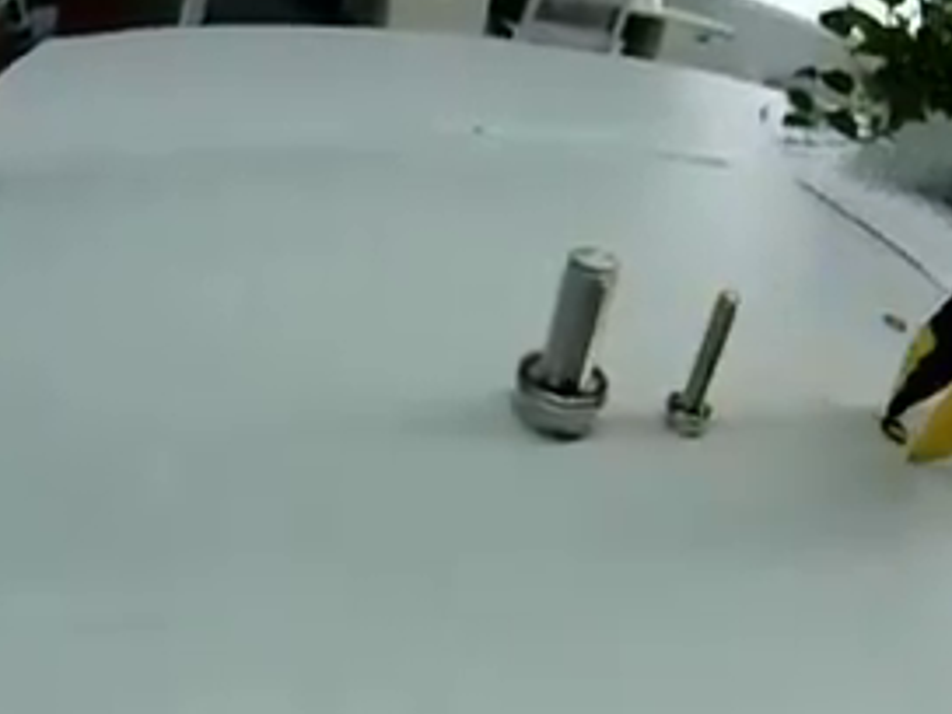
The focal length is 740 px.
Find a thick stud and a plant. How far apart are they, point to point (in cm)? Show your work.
Thick stud: pixel (572, 341), depth: about 26.1 cm
Plant: pixel (925, 36), depth: about 71.5 cm
Difference in the image plane: about 79.4 cm
Depth difference = 71.5 - 26.1 = 45.4 cm
Total distance = sqrt(difference in the image plane^2 + depth difference^2) = sqrt(79.4^2 + 45.4^2) = 91.5 cm
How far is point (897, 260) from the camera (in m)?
0.533
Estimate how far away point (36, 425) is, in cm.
24.7
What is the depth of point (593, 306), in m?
0.252
